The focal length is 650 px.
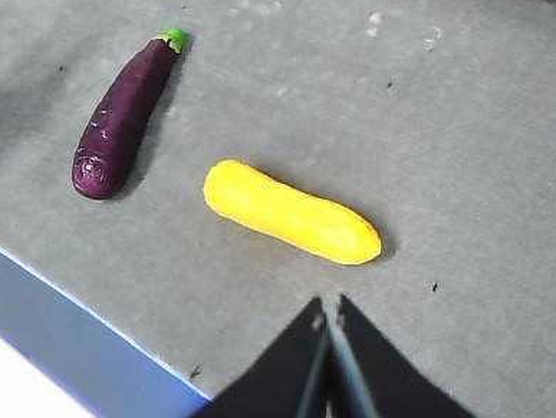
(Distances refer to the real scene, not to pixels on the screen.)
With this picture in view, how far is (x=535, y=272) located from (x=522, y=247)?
0.056ft

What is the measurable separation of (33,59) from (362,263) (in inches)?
14.59

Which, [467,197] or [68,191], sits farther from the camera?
[68,191]

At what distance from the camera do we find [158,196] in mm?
492

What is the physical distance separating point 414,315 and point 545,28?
23.2 cm

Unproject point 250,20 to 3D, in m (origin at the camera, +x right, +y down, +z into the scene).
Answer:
(-0.023, -0.158, 0.543)

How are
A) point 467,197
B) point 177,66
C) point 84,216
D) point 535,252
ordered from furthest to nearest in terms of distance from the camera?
point 177,66, point 84,216, point 467,197, point 535,252

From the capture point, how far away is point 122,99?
1.640 ft

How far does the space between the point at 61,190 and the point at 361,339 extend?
1.487 feet

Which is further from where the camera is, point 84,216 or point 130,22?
point 130,22

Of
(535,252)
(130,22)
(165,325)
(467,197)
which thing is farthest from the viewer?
(130,22)

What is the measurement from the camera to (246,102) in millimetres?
506

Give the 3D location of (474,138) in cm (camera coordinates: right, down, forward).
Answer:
(13.4, -4.8, 43.2)

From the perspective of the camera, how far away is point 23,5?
0.640 metres

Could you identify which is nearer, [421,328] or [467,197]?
[421,328]

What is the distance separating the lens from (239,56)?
1.737 feet

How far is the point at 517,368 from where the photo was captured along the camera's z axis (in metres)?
0.362

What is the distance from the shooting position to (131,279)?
0.467 meters

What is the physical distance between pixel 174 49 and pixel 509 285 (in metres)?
0.326

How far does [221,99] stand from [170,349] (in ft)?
0.647

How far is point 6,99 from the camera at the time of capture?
58.7 centimetres

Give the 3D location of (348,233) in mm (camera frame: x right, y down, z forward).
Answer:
(43, 15, 397)

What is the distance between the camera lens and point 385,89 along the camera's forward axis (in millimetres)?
472
